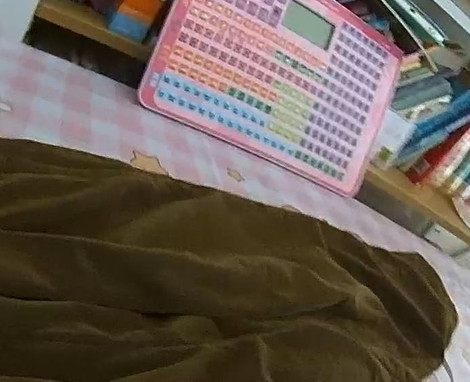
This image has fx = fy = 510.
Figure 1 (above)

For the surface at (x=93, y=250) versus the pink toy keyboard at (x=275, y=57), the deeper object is the pink toy keyboard at (x=275, y=57).
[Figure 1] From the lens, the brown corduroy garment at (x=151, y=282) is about 9.7 in away.
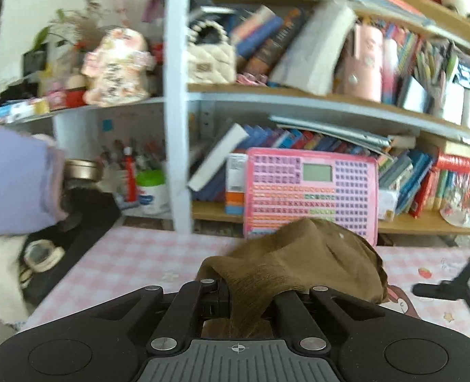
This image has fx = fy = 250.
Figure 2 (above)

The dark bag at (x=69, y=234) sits 18.5 in from the camera.
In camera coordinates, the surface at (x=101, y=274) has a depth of 17.0 in.
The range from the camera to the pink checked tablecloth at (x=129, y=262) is 18.6 in.
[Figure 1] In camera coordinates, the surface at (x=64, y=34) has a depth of 21.4 in.
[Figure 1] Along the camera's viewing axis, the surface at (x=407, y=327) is 16.8 in out.
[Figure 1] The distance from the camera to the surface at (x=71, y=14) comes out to 20.2 in.
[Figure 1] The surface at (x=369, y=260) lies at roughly 17.8 in from the camera.
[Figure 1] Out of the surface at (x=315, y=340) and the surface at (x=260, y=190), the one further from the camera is the surface at (x=260, y=190).
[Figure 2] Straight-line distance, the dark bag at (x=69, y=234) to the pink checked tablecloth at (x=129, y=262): 6.3 in.
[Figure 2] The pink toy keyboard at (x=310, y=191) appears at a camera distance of 21.1 in.
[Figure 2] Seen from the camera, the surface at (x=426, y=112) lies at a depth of 17.2 in.
